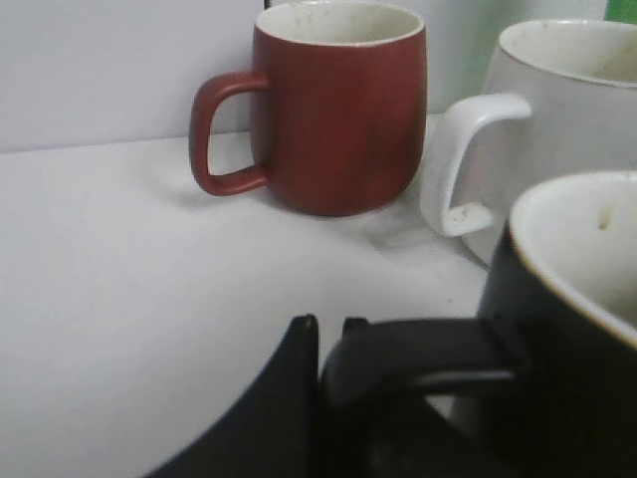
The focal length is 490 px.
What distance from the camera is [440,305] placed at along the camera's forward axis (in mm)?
192

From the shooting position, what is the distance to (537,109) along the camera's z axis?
0.561 feet

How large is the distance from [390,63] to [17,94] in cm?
21.3

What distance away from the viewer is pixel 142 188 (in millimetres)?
259

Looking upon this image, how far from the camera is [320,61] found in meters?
0.196

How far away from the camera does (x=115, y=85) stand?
28.8 cm

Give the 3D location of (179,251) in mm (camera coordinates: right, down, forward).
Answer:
(-62, 13, 217)

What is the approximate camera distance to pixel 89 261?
0.212 metres

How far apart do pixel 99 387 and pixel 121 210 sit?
0.104 meters

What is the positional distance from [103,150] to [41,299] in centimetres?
12.3

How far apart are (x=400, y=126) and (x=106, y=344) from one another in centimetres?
14.9

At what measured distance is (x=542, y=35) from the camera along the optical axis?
21.3 centimetres

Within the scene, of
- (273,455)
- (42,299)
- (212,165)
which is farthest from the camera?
(212,165)

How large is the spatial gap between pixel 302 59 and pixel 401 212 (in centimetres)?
8.9

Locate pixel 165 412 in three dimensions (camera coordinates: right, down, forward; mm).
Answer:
(-48, 59, 154)

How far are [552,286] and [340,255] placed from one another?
14.8 cm

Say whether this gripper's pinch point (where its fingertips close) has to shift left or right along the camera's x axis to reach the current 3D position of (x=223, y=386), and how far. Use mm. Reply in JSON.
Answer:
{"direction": "left", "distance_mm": 34}

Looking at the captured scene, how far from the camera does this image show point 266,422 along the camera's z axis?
0.242ft

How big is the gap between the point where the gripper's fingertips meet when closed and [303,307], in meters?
0.070

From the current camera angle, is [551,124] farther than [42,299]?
No

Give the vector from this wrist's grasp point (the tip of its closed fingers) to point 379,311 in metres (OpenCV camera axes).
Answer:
(0.021, 0.003, 0.068)

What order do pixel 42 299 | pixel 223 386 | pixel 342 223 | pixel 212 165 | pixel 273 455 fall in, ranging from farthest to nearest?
pixel 212 165
pixel 342 223
pixel 42 299
pixel 223 386
pixel 273 455

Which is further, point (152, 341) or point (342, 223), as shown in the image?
point (342, 223)

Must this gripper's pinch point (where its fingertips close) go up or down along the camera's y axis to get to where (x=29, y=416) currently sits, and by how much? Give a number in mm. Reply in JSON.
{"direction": "down", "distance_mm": 29}

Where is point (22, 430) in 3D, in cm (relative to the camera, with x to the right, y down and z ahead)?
(-9.0, 6.3, 14.9)

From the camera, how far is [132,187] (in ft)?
0.852

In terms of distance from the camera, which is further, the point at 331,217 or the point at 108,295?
the point at 331,217
